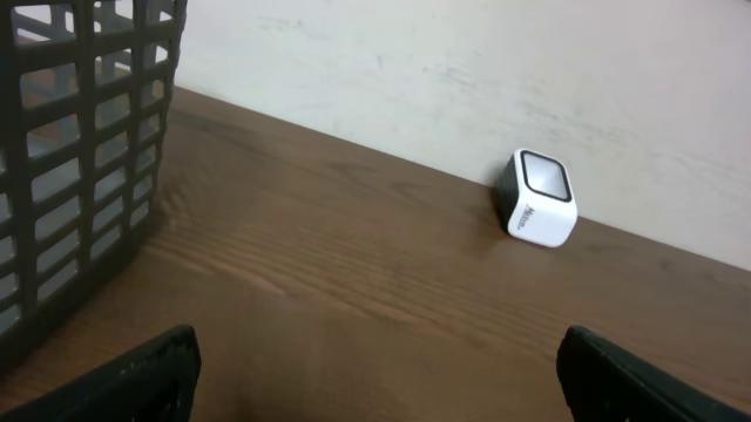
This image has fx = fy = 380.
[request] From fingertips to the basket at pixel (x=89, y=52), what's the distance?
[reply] The basket at pixel (x=89, y=52) is 6.7 inches away.
